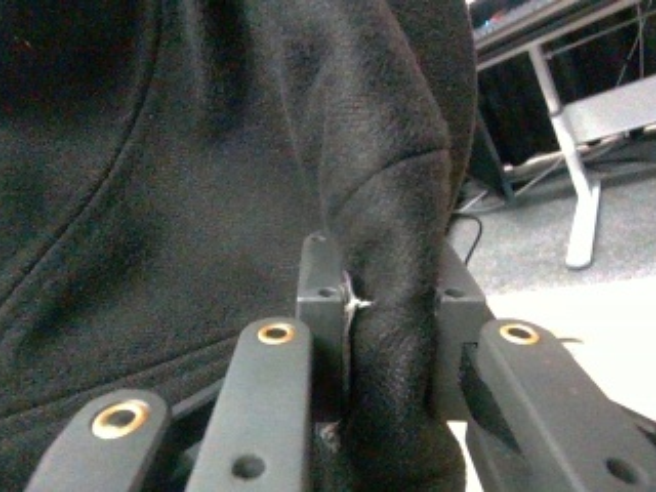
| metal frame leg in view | yes |
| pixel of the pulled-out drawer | no pulled-out drawer in this image |
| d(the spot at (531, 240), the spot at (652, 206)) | 0.4 m |
